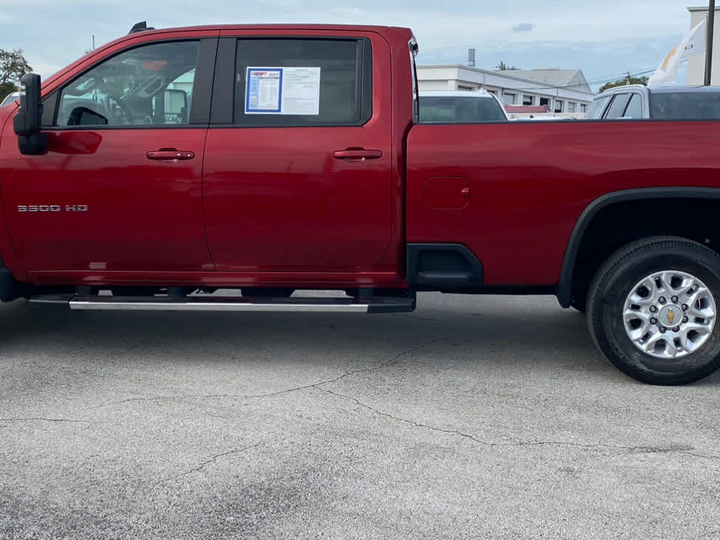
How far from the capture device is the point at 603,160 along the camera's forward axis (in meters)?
5.06

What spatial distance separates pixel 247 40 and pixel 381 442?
254 cm

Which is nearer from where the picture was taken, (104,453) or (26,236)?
(104,453)

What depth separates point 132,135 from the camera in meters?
5.35

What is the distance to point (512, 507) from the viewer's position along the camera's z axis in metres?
3.63

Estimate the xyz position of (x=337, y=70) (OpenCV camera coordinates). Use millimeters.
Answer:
(-131, -1162, 5421)

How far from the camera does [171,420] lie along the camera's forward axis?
4610mm

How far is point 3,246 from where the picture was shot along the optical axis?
551 centimetres

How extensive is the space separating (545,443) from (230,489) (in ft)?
4.92

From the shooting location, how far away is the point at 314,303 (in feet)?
17.5

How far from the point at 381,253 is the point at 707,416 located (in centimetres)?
193

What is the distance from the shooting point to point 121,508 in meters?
3.58

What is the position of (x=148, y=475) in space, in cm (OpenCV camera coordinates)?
(-88, 86, 390)

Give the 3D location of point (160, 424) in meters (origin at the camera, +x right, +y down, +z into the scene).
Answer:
(-0.97, 0.75, 4.55)

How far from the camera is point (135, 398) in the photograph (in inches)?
196

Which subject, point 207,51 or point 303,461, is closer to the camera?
point 303,461

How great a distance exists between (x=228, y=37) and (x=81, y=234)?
56.6 inches

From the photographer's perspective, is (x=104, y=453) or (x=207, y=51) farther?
(x=207, y=51)

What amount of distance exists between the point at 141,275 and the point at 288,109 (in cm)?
132

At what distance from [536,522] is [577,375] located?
7.05 ft

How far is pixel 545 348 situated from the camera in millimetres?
6189
